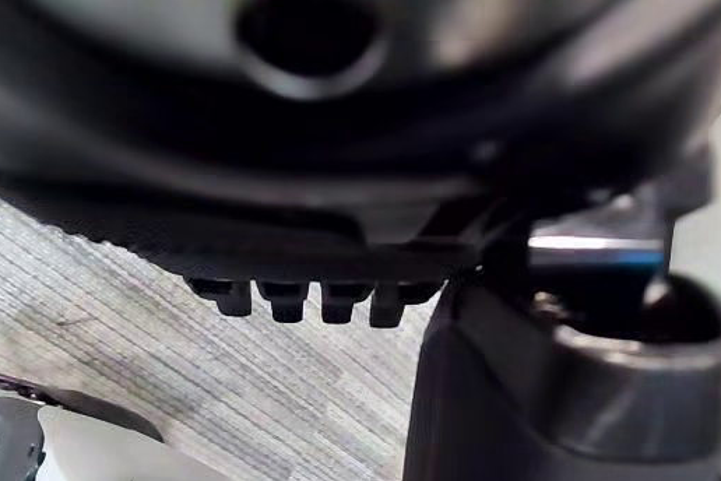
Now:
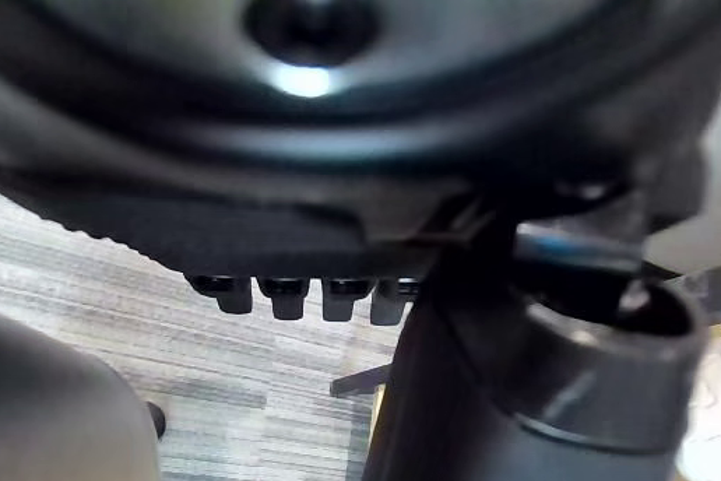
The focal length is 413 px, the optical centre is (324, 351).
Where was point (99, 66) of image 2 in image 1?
on the gripper
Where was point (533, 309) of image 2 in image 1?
moved
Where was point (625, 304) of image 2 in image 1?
on the gripper
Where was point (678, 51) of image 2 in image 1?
on the gripper
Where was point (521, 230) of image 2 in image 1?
moved
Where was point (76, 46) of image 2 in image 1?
on the gripper
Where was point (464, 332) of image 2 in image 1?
on the gripper
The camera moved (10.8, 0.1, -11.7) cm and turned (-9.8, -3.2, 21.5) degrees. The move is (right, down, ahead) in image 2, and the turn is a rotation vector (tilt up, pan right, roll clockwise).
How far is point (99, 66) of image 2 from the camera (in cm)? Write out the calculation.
Same point in image 1: it moves with the camera, so can't triangulate
Estimated depth ≈ 3.8 cm
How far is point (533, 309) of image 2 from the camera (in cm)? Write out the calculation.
Same point in image 1: it moved, so can't triangulate
Estimated depth ≈ 4.5 cm
